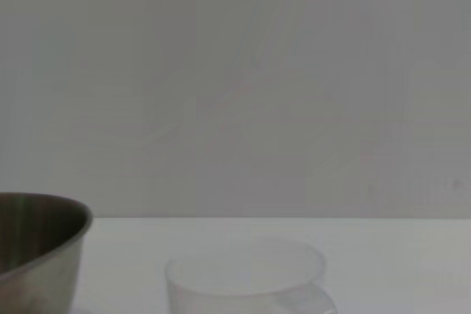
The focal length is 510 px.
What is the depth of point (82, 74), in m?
0.564
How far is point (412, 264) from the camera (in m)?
0.440
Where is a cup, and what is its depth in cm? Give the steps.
Position in the image: (246, 275)
Opposite edges: (166, 276), (321, 276)
Size in pixels = 321 - 166 = 155 px
True size ~ 12.9 cm
Distance from the camera = focal length * true size / size in pixels = 510 * 12.9 / 155 = 42.4 cm
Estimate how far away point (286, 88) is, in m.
0.548
